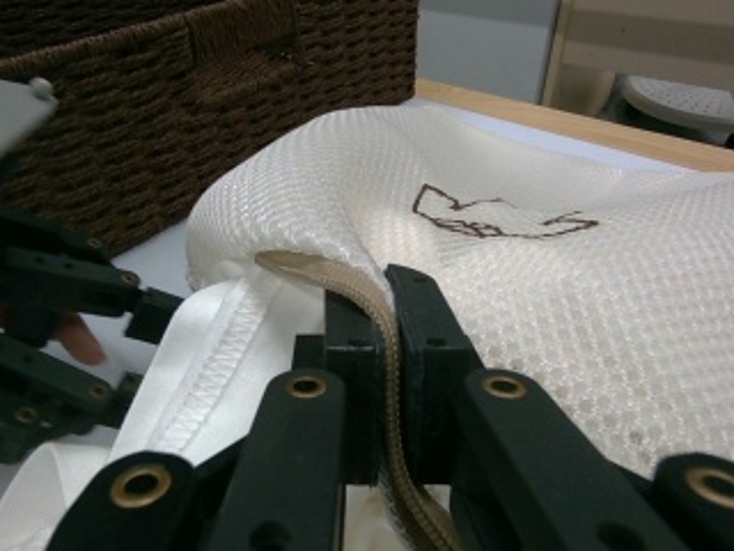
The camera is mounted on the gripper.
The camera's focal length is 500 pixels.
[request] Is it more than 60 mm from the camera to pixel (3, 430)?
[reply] yes
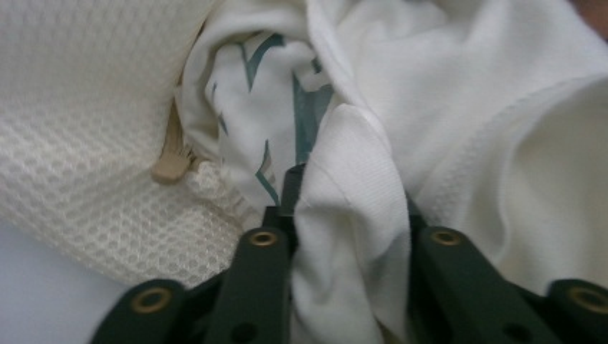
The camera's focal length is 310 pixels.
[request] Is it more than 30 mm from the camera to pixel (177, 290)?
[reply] yes
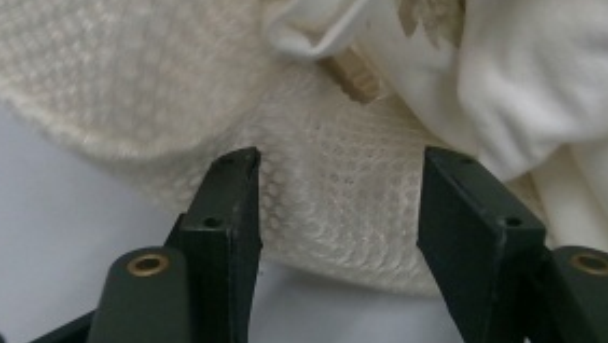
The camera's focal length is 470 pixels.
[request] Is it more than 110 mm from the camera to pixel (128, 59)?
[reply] no
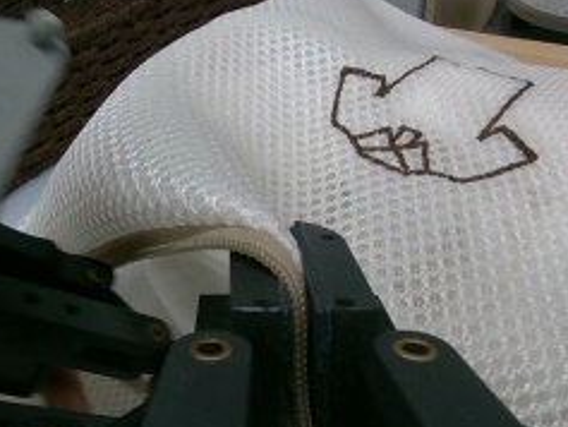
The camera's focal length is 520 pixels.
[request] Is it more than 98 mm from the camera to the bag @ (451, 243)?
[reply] yes
